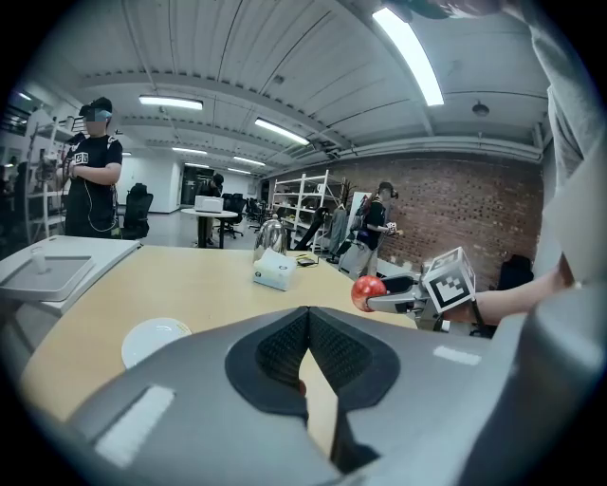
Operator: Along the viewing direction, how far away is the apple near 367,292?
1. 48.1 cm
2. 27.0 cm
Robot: 2
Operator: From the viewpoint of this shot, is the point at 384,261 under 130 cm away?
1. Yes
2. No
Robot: 2
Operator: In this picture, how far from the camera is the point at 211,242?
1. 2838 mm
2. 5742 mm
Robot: 1
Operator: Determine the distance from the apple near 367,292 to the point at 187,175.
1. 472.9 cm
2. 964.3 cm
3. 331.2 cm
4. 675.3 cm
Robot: 4
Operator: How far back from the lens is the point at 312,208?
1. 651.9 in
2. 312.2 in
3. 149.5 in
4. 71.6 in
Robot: 3
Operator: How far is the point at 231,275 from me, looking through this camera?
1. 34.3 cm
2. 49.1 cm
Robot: 2
